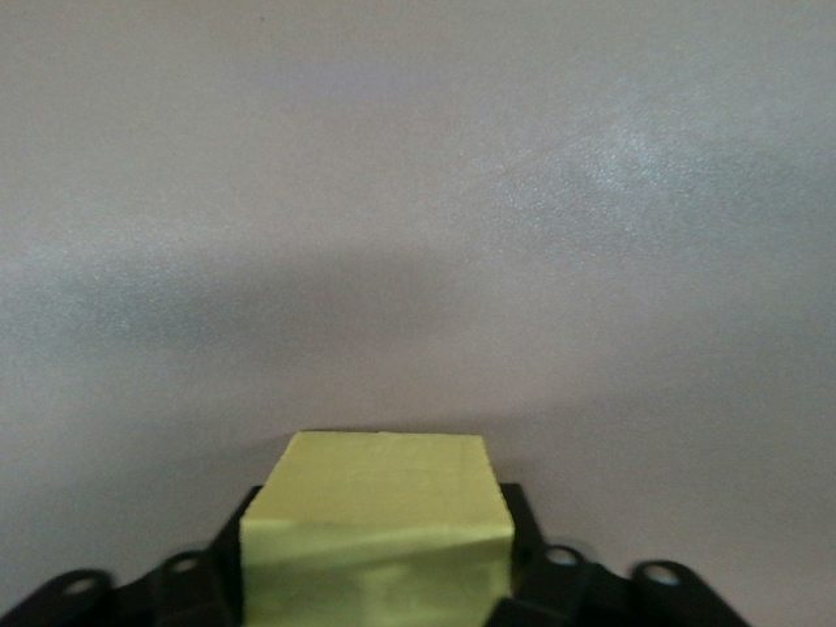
I need to know whether the yellow block at (372, 529) is less than 3 centimetres from the hand's fingertips. (yes/no) -> No
